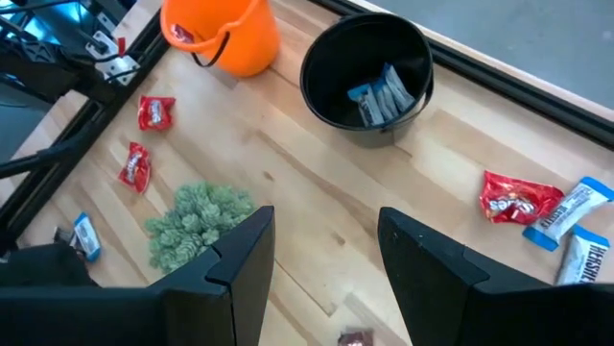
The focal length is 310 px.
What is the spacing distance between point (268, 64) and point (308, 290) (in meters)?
0.359

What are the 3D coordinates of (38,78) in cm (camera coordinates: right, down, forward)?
(-41.9, -14.5, 48.5)

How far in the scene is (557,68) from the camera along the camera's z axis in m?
1.139

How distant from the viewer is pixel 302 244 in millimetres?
435

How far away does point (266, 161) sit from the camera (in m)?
0.489

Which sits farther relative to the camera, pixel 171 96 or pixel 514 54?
pixel 514 54

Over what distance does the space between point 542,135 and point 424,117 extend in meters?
0.137

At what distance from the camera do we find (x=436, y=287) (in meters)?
0.072

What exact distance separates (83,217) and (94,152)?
5.30 inches

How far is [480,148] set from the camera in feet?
1.279

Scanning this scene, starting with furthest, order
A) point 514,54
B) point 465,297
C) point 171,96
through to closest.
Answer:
point 514,54, point 171,96, point 465,297

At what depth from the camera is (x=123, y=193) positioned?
1.877 feet

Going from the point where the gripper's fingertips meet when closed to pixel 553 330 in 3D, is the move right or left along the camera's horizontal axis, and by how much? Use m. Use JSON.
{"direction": "right", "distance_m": 0.024}

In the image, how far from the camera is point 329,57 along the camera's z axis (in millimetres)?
399

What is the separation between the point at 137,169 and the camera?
55.2 centimetres

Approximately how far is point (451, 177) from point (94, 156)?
0.653m

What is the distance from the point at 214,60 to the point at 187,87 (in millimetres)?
184

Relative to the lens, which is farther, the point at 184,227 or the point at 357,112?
the point at 357,112

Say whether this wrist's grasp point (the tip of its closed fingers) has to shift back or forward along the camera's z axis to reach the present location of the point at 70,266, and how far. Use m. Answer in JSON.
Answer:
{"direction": "forward", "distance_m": 0.164}

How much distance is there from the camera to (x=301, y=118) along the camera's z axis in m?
0.487

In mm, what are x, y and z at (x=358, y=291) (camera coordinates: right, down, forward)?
(67, 153, 396)

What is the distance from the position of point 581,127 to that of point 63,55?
0.742 m

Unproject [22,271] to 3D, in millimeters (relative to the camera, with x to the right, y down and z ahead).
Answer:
(-256, 91, 280)

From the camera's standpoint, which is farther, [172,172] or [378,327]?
[172,172]

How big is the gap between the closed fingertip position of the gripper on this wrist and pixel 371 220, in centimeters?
31.7

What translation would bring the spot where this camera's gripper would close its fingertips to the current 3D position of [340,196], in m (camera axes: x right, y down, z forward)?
(0.038, 0.017, 0.326)

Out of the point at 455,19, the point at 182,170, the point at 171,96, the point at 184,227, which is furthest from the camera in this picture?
the point at 455,19
